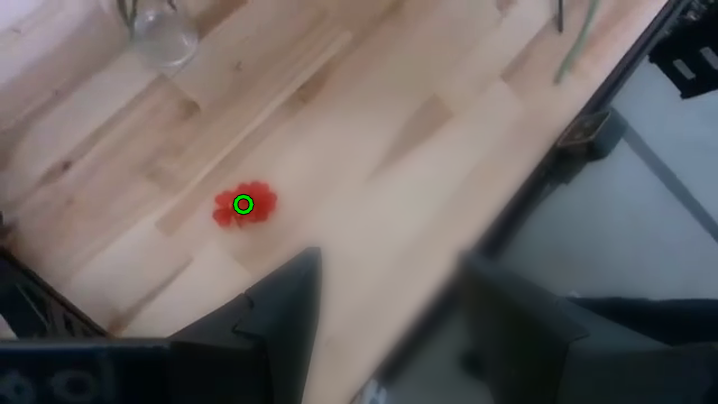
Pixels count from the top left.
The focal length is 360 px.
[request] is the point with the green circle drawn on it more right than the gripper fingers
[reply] no
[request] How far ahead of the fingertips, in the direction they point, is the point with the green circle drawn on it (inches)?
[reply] 7.6 inches.
